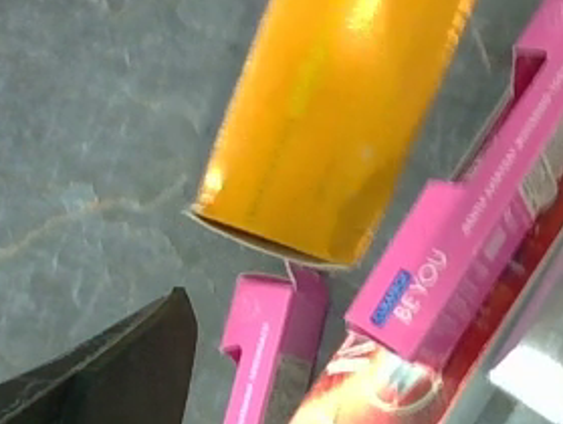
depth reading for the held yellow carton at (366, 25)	6.5 inches
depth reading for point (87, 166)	19.4 inches
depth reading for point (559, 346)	11.2 inches
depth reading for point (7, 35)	22.3 inches
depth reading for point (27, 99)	21.1 inches
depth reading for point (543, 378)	11.1 inches
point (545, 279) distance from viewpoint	11.7 inches
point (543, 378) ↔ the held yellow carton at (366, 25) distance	6.9 inches
